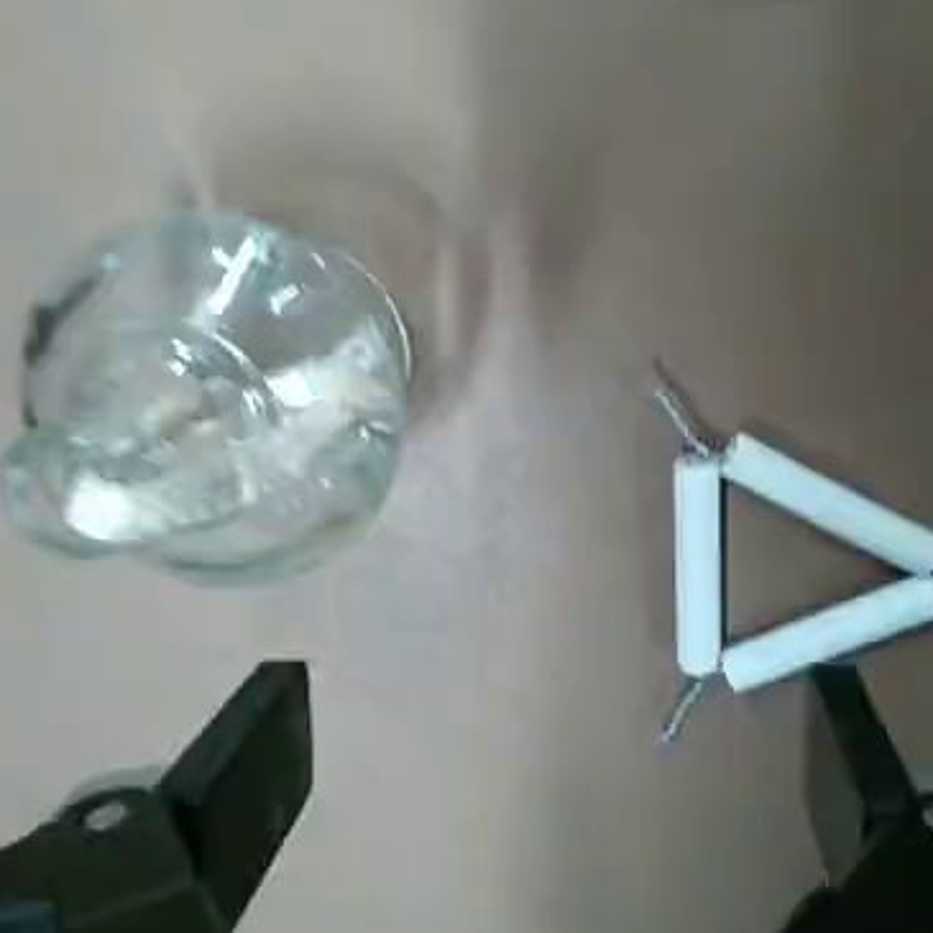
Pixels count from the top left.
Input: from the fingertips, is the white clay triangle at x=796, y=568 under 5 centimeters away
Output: No
